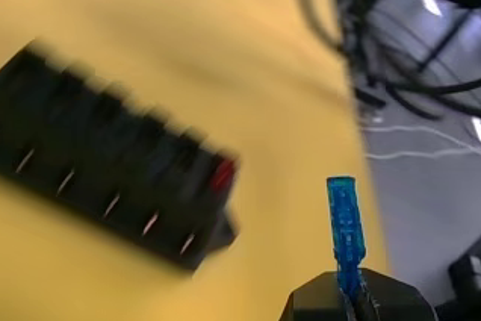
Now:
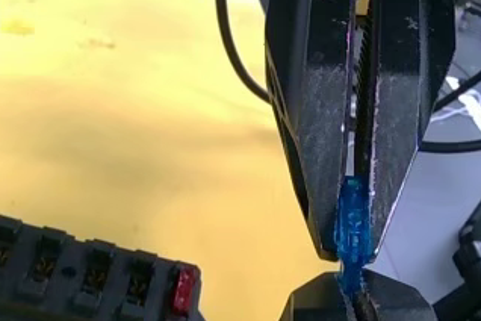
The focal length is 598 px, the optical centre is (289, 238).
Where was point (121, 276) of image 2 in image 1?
[169, 148]
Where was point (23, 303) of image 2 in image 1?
[78, 146]
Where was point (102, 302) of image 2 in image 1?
[147, 165]
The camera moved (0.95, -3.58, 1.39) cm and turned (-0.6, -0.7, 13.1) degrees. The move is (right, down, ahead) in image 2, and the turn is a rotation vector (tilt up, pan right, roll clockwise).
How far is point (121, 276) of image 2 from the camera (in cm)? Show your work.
Same point in image 1: (169, 148)
Lens distortion: small
Corrected for the turn = (169, 148) rotated by (0.6, 0.7, -13.1) degrees = (158, 171)
Shift in y = 171 - 276 = -105 px
Pixels from centre = 171 - 238 = -67 px
Depth = (focal length × move down - pixels from centre × move ahead) / shift = (598 × (-3.58) - (-67) × 1.39) / (-105) = (-2140.84 - (-93.13)) / (-105) = -2047.71 / (-105) = 19.5 cm
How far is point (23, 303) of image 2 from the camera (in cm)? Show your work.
Same point in image 1: (78, 146)
Lens distortion: small
Corrected for the turn = (78, 146) rotated by (0.6, 0.7, -13.1) degrees = (70, 189)
Shift in y = 189 - 303 = -114 px
Pixels from centre = 189 - 238 = -49 px
Depth = (focal length × move down - pixels from centre × move ahead) / shift = (598 × (-3.58) - (-49) × 1.39) / (-114) = (-2140.84 - (-68.11)) / (-114) = -2072.73 / (-114) = 18.2 cm
